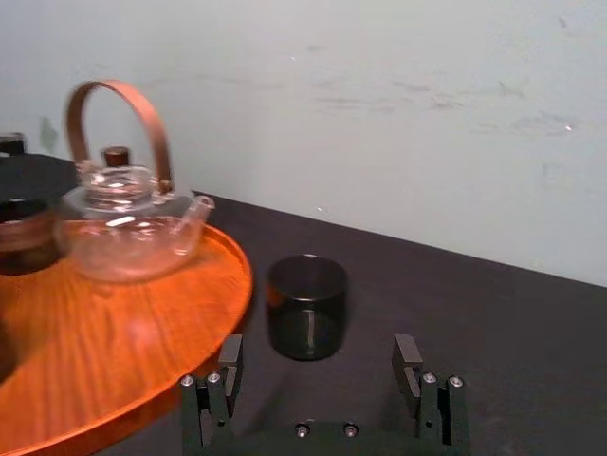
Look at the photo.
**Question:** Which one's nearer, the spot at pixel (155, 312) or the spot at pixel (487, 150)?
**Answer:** The spot at pixel (155, 312).

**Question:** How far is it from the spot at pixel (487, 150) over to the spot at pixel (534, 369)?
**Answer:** ~22.9 centimeters.

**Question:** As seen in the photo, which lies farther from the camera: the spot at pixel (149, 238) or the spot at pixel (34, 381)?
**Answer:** The spot at pixel (149, 238).

